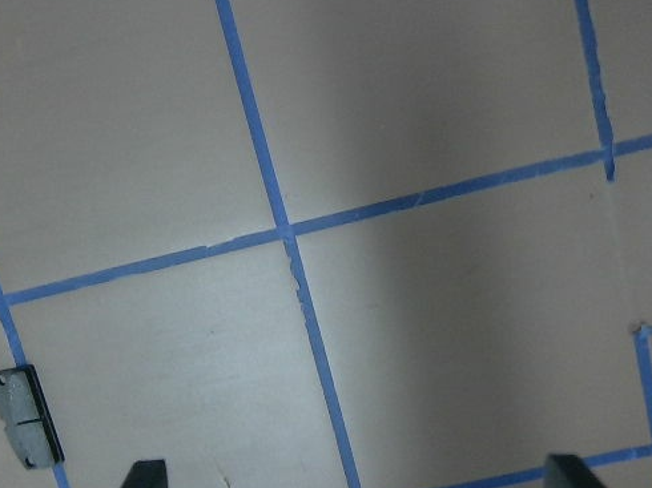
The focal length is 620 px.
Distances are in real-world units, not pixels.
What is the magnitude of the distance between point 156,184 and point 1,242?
13.4cm

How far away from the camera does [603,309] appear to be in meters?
0.47

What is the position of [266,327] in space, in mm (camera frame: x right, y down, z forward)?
(-47, 66, 483)

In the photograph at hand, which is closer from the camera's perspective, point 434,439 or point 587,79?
point 587,79

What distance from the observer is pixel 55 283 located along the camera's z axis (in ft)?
1.58

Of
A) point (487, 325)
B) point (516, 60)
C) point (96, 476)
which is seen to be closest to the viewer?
point (516, 60)

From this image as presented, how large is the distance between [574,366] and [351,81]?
274 mm

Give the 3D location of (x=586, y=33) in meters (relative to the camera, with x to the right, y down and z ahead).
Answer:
(0.182, -0.147, 0.438)

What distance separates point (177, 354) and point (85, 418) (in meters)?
0.10

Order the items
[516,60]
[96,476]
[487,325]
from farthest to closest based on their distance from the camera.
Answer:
[96,476] → [487,325] → [516,60]

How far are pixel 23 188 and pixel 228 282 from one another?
0.572ft

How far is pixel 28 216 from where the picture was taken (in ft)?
1.55

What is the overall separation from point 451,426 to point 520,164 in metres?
0.21

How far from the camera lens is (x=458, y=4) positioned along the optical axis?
0.44 meters

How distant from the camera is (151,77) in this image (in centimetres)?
45.2

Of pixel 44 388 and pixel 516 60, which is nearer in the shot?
pixel 516 60

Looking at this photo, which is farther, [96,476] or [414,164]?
[96,476]

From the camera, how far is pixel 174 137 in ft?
1.51

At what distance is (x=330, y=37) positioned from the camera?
1.456 feet

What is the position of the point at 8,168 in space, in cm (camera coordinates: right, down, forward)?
(-24.4, -5.8, 46.7)

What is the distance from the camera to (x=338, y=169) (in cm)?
46.0

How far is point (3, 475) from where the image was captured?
0.51 m

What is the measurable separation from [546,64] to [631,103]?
6.7cm
